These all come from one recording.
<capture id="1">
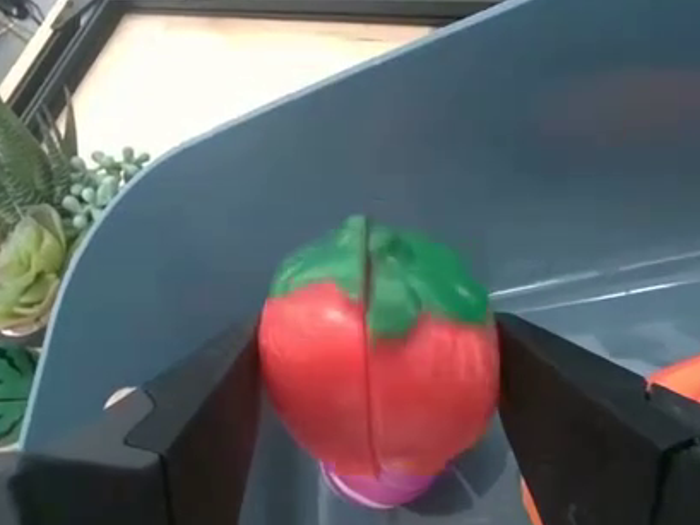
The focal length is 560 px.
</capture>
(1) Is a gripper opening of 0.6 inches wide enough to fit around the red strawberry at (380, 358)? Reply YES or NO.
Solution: NO.
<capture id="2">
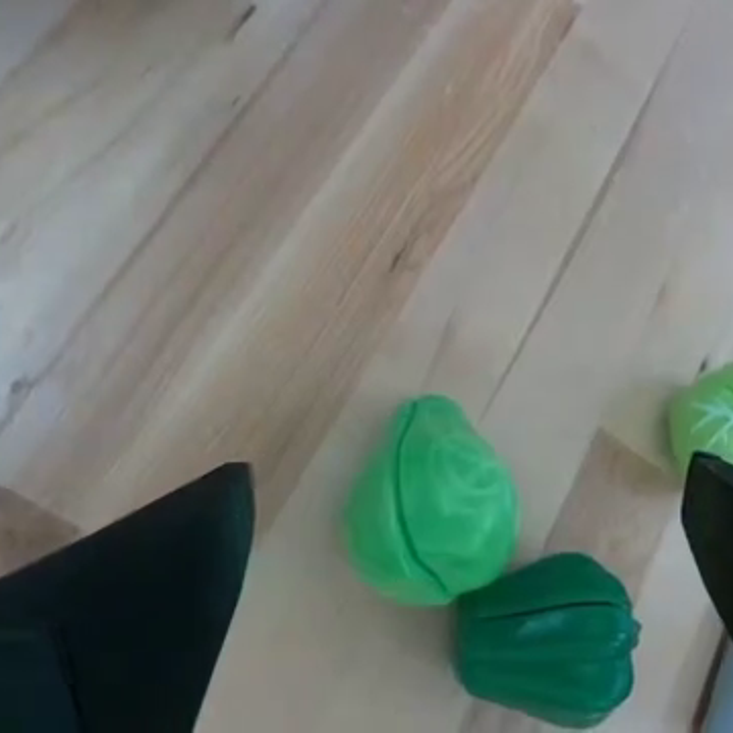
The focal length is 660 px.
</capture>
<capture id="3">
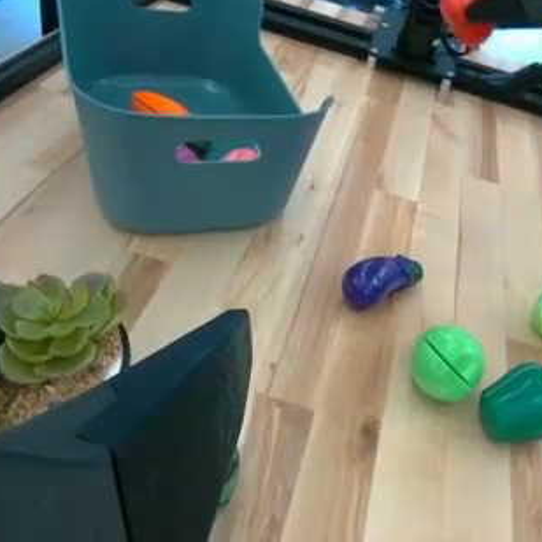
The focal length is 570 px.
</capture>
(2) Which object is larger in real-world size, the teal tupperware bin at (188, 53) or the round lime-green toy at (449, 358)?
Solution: The teal tupperware bin.
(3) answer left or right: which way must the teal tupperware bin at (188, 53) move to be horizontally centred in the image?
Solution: Right.
